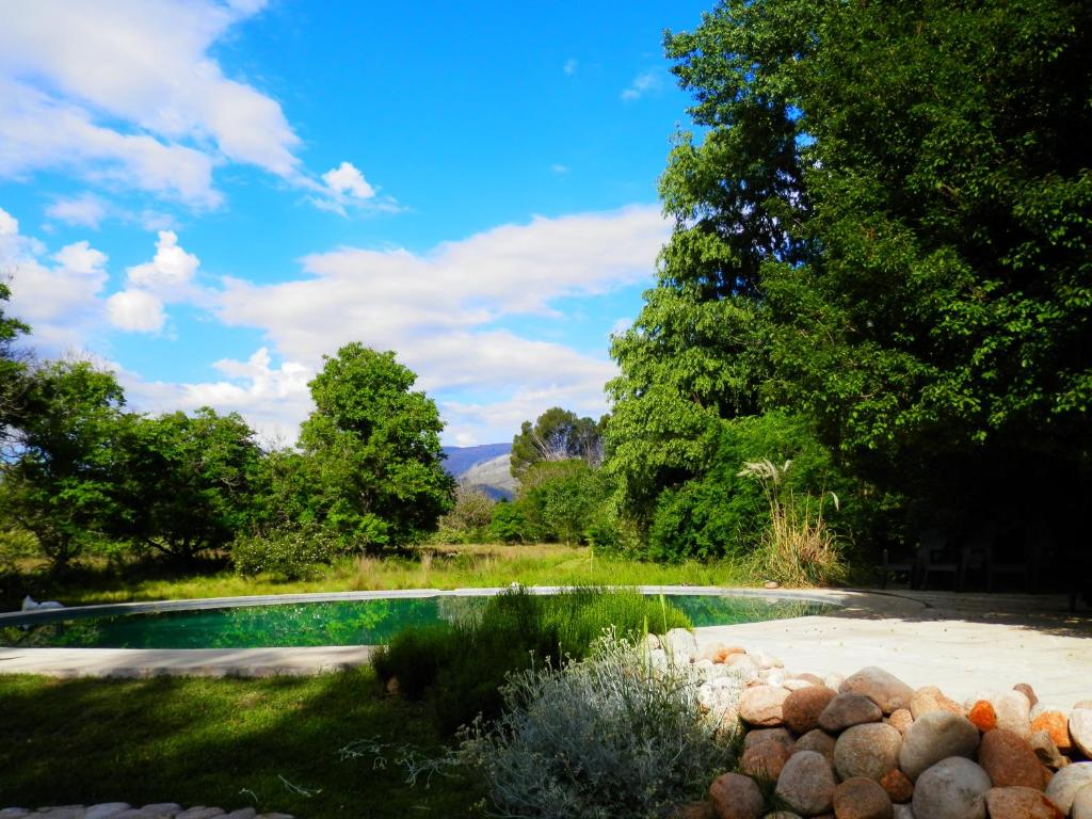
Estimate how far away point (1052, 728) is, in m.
2.689
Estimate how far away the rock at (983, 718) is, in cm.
277.1
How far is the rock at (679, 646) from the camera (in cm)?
436.3
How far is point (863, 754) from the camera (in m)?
2.754
